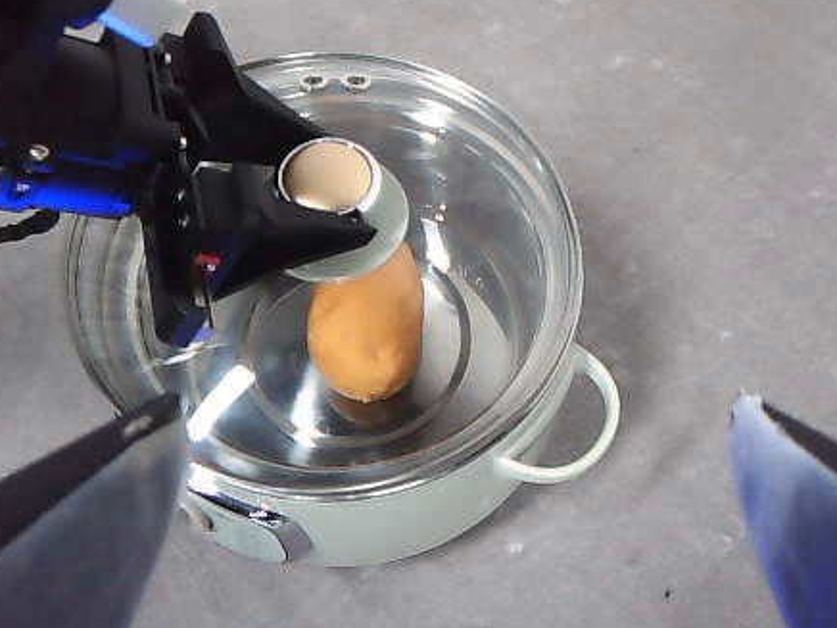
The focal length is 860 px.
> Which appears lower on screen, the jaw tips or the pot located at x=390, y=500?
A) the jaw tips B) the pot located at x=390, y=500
B
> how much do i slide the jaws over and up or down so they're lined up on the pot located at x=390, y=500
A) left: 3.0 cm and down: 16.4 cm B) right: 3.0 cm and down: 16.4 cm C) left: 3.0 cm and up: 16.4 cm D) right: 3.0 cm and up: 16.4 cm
A
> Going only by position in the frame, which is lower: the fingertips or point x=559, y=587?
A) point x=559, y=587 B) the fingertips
A
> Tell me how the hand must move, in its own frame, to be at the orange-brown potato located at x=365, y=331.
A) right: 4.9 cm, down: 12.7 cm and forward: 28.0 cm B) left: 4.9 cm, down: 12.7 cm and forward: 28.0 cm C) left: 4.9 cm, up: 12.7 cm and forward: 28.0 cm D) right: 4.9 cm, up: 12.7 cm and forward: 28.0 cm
B
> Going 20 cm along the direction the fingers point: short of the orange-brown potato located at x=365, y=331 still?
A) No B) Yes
B
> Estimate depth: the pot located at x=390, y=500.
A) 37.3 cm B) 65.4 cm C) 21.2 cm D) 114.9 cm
A
